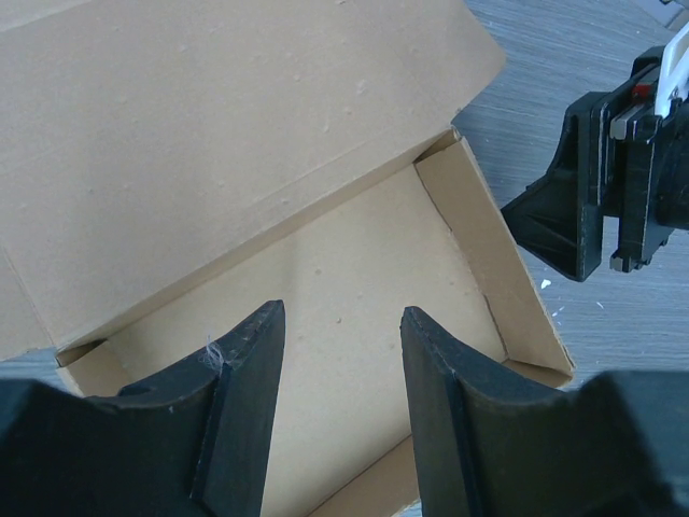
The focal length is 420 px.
Input: What is the true 3D distance from the point at x=483, y=124 to the point at x=608, y=119? Report lengths in m. Leave out the unit.
Output: 0.162
Input: What's the distance from my viewpoint to the point at x=374, y=366? Report lengths in m. Leave out the unit.
Output: 0.311
Input: Which is more close to camera, the point at x=608, y=119 or the point at x=163, y=156?
Output: point at x=608, y=119
